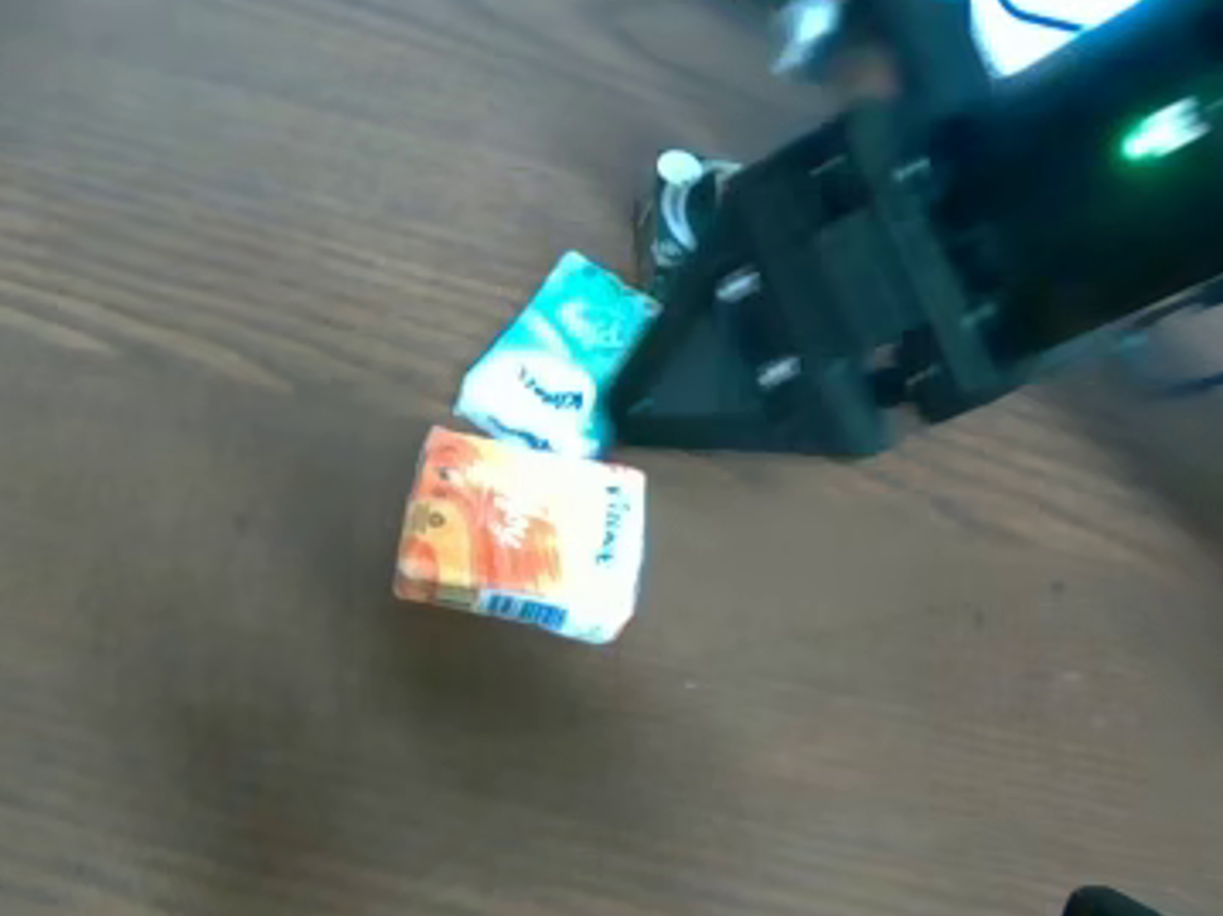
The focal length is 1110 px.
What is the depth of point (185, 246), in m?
0.405
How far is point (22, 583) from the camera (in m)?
0.335
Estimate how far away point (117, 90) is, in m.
0.433
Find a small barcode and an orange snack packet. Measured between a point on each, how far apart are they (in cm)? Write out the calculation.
Small barcode: pixel (543, 614), depth ≈ 34.4 cm
Orange snack packet: pixel (519, 549), depth ≈ 34.1 cm
Gap across the image ≈ 2.1 cm
Depth gap = 34.4 - 34.1 = 0.3 cm
Straight-line distance = √(gap across the image² + depth gap²) = √(2.1² + 0.3²) = 2.1 cm
